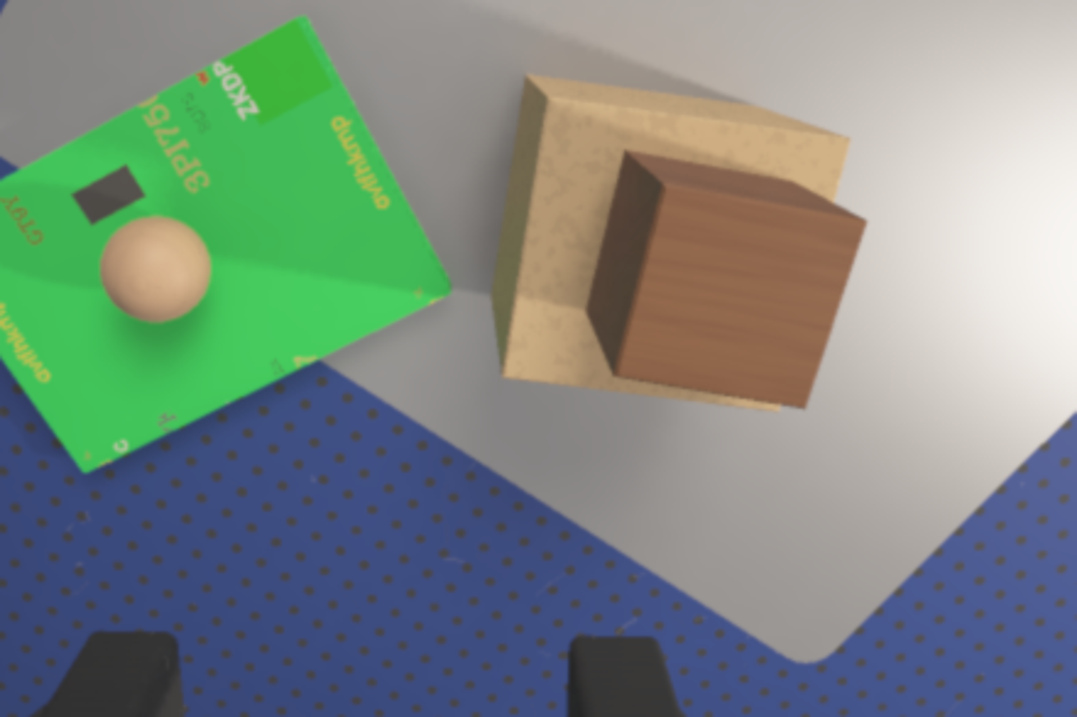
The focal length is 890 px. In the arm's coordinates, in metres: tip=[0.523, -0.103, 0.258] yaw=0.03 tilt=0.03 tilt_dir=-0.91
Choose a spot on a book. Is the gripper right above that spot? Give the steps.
Book: pixel (258, 214)
Spot straight below the gripper: (430, 181)
Gap right in the picture ~ -0.067 m
Gap up in the picture ~ -0.010 m
Picture right, in the arm's axes = (cos(yaw), sin(yaw)) = (cos(0.03), sin(0.03)) = (1.000, 0.030)
Picture up, in the arm's axes = (-sin(yaw), cos(yaw)) = (-0.030, 1.000)
Move = gap right * picture right + gap up * picture up = -0.067 * (1.000, 0.030) + (-0.010) * (-0.030, 1.000) = (-0.067, -0.012) m
New position = tip + move = (0.523, -0.103) + (-0.067, -0.012) = (0.456, -0.115) m
Distance to move = sqrt((-0.067)**2 + (-0.012)**2) = 0.068 m
Lined up (within 0.02 m)? 0.068 >= 0.02, so no
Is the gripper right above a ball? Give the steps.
Ball: pixel (155, 267)
Spot straight below the gripper: (430, 181)
Gap right in the picture ~ -0.098 m
Gap up in the picture ~ -0.021 m
Picture right, in the arm's axes = (cos(yaw), sin(yaw)) = (cos(0.03), sin(0.03)) = (1.000, 0.030)
Picture up, in the arm's axes = (-sin(yaw), cos(yaw)) = (-0.030, 1.000)
Move = gap right * picture right + gap up * picture up = -0.098 * (1.000, 0.030) + (-0.021) * (-0.030, 1.000) = (-0.097, -0.024) m
New position = tip + move = (0.523, -0.103) + (-0.097, -0.024) = (0.426, -0.127) m
Distance to move = sqrt((-0.097)**2 + (-0.024)**2) = 0.100 m
Lined up (within 0.02 m)? 0.100 >= 0.02, so no
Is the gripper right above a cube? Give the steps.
Cube: pixel (720, 280)
Spot straight below the gripper: (430, 181)
Gap right in the picture ~ 0.078 m
Gap up in the picture ~ 0.003 m
Picture right, in the arm's axes = (cos(yaw), sin(yaw)) = (cos(0.03), sin(0.03)) = (1.000, 0.030)
Picture up, in the arm's axes = (-sin(yaw), cos(yaw)) = (-0.030, 1.000)
Move = gap right * picture right + gap up * picture up = 0.078 * (1.000, 0.030) + 0.003 * (-0.030, 1.000) = (0.078, 0.005) m
New position = tip + move = (0.523, -0.103) + (0.078, 0.005) = (0.601, -0.098) m
Distance to move = sqrt(0.078**2 + 0.005**2) = 0.078 m
Lined up (within 0.02 m)? 0.078 >= 0.02, so no
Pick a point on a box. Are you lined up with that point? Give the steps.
Box: pixel (586, 199)
Spot straight below the gripper: (430, 181)
Gap right in the picture ~ 0.050 m
Gap up in the picture ~ 0.011 m, ignoring height (the point only appears below the landing spot because of the viewpoint)
Picture right, in the arm's axes = (cos(yaw), sin(yaw)) = (cos(0.03), sin(0.03)) = (1.000, 0.030)
Picture up, in the arm's axes = (-sin(yaw), cos(yaw)) = (-0.030, 1.000)
Move = gap right * picture right + gap up * picture up = 0.050 * (1.000, 0.030) + 0.011 * (-0.030, 1.000) = (0.050, 0.012) m
New position = tip + move = (0.523, -0.103) + (0.050, 0.012) = (0.573, -0.091) m
Distance to move = sqrt(0.050**2 + 0.012**2) = 0.051 m
Lined up (within 0.02 m)? 0.051 >= 0.02, so no
